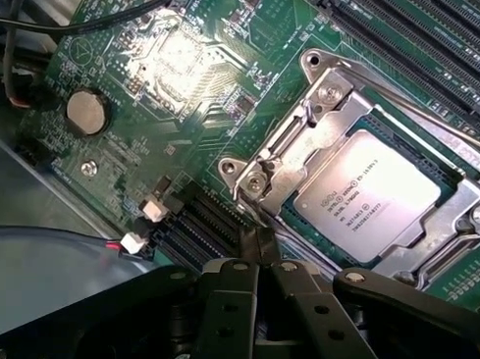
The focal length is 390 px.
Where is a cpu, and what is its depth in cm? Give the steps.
Location: (368, 193)
Endpoints: (333, 243), (405, 157)
Apparent size = √((405 - 333)² + (243 - 157)²) = 112 px
Real size ≈ 4.3 cm
Distance = focal length × real size / apparent size = 390 × 4.3 / 112 = 15.0 cm
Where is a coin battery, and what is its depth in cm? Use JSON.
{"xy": [88, 112], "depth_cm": 17.5}
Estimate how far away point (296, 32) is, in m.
0.147
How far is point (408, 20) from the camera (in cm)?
13.2
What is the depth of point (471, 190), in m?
0.133
